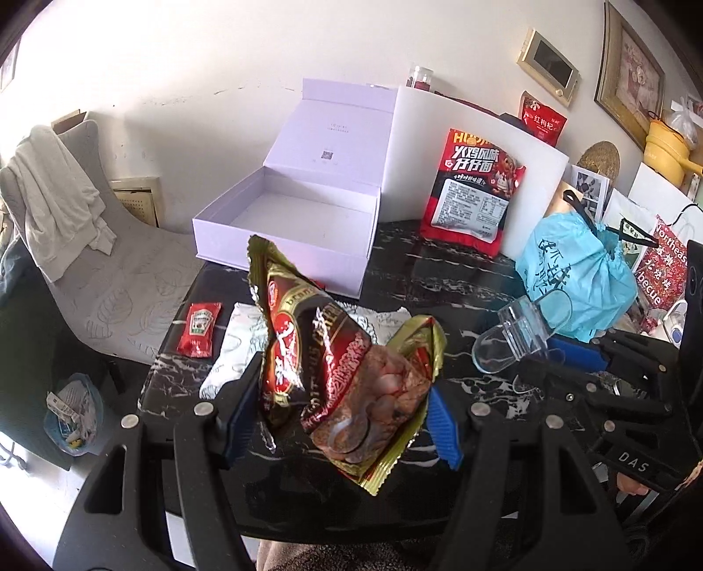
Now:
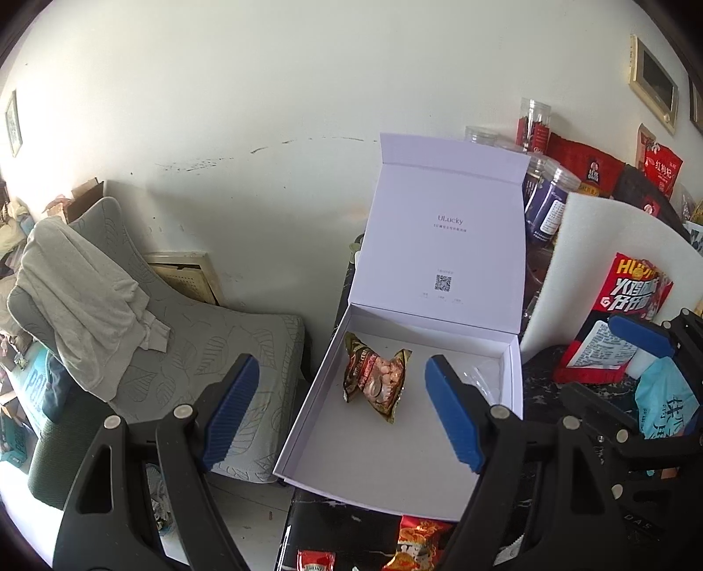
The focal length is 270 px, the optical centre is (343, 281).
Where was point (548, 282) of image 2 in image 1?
[391, 138]
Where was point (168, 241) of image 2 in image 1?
[129, 166]
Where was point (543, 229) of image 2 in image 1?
hidden
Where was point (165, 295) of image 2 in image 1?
[118, 209]
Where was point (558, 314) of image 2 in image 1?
[407, 167]
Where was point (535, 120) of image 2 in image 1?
[419, 80]
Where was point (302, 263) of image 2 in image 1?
[235, 184]
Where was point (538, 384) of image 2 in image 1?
[406, 233]
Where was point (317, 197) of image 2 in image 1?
[254, 129]
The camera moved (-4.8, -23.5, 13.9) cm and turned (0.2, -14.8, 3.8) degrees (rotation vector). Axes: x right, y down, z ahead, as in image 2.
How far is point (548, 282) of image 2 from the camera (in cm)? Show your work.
In image 1: (391, 138)
Lens distortion: too large to triangulate
Estimated depth ≈ 21.2 cm
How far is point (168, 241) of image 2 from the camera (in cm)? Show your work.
In image 1: (129, 166)
Lens distortion: too large to triangulate
Estimated depth ≈ 70.7 cm
